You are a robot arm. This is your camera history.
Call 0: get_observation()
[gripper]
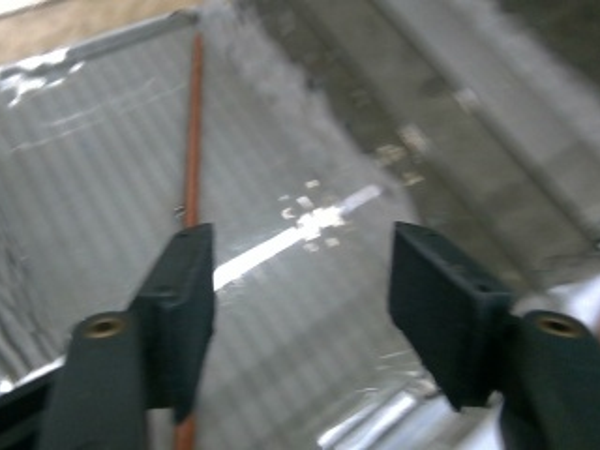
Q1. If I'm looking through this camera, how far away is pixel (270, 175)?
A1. 8.8 in.

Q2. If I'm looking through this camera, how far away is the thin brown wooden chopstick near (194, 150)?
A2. 8.4 in.

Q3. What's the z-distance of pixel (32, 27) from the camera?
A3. 8.3 in.

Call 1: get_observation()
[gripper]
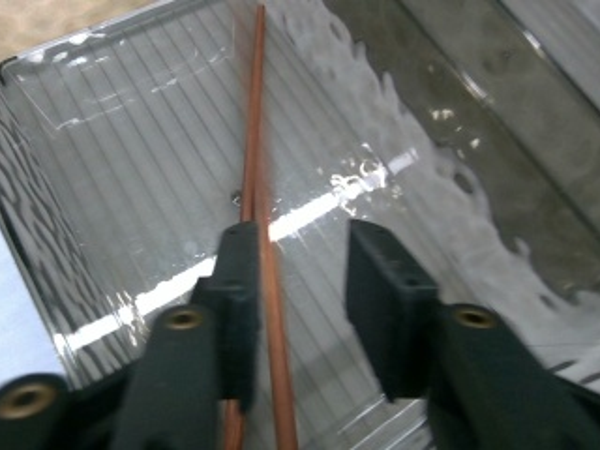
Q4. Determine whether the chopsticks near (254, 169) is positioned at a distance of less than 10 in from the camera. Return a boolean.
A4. True

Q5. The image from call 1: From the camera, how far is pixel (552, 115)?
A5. 6.4 in.

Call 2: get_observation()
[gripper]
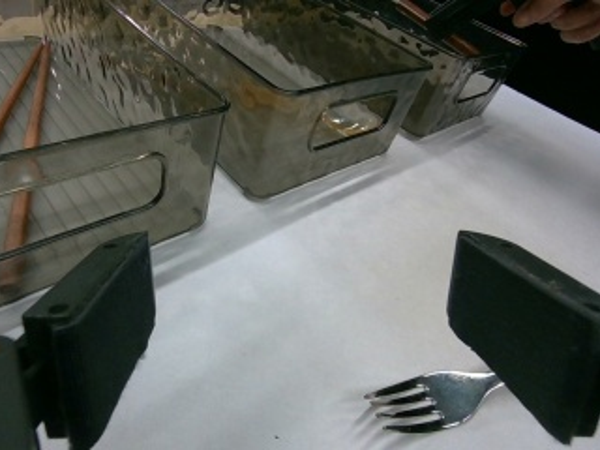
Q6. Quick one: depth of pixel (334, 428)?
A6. 6.7 in.

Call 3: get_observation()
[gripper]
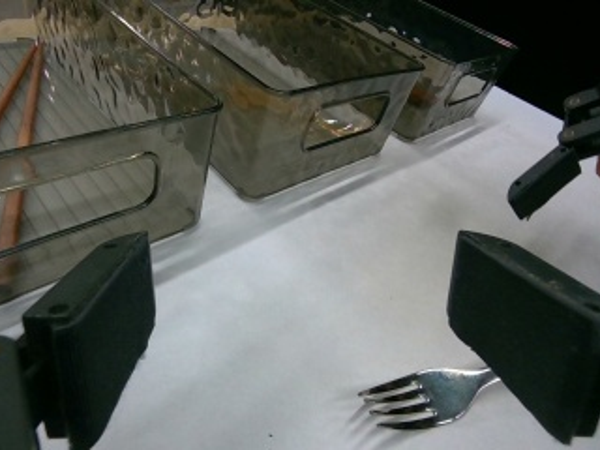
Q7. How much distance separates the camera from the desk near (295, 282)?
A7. 8.8 in.

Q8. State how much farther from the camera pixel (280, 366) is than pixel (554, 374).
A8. 4.5 in.

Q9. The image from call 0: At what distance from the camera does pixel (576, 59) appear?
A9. 10.7 in.

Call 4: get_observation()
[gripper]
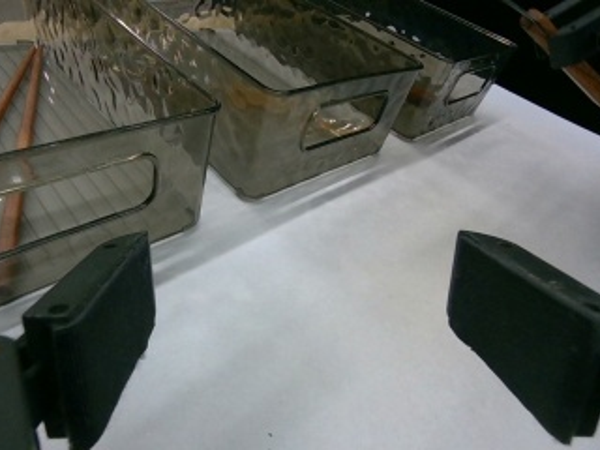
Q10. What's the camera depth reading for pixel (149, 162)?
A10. 7.3 in.

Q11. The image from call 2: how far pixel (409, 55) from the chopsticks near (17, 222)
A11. 10.9 in.

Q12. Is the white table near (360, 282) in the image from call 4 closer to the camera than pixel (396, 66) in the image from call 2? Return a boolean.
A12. True

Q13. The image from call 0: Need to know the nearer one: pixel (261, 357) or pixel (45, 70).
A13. Pixel (261, 357).

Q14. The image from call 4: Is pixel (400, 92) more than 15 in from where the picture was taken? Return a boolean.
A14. False

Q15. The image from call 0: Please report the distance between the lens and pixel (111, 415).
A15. 1.9 in.

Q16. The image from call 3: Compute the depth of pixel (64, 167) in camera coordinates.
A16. 5.6 in.

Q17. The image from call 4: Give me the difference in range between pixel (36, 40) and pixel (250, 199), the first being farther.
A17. 2.6 in.

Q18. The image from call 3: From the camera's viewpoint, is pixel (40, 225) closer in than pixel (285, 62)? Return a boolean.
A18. True

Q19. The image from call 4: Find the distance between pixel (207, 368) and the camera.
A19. 6.8 in.

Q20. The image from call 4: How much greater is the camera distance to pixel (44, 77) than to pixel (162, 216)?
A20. 3.7 in.

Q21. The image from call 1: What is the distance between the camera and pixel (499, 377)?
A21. 2.3 in.

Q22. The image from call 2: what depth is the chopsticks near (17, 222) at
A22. 6.8 in.

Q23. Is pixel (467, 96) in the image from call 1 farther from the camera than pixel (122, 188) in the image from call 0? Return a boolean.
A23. False

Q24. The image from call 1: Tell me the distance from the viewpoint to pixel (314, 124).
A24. 8.6 in.

